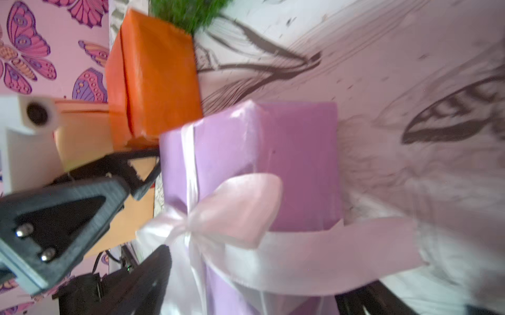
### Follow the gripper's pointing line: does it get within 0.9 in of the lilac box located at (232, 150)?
No

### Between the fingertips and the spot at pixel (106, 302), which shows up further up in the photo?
The fingertips

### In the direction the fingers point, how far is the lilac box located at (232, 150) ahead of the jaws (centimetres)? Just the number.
2.3

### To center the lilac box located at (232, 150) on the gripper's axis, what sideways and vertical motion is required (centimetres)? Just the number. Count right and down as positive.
[-0.9, -4.7]

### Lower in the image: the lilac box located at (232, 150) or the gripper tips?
The gripper tips

